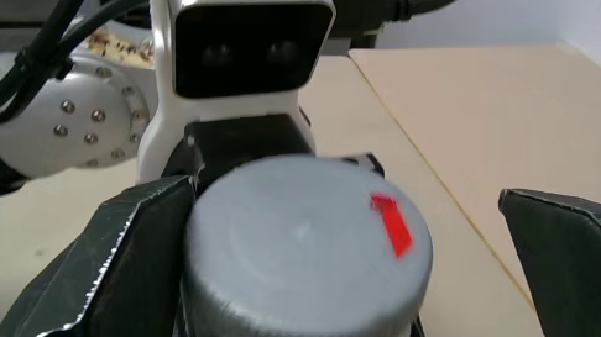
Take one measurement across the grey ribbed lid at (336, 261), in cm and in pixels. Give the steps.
Actual size ≈ 4.3 cm
Edge pixels: (187, 261), (430, 261)
Size in the image = 430 - 187 = 243 px
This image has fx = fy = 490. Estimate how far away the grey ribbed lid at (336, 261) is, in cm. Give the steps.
Depth = focal length × actual size / size in the image = 490 × 4.3 / 243 = 8.7 cm
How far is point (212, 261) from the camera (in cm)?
8.3
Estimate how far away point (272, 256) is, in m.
0.083
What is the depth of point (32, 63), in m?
0.144
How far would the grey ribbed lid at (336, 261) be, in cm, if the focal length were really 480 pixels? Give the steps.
Depth = focal length × actual size / size in the image = 480 × 4.3 / 243 = 8.5 cm
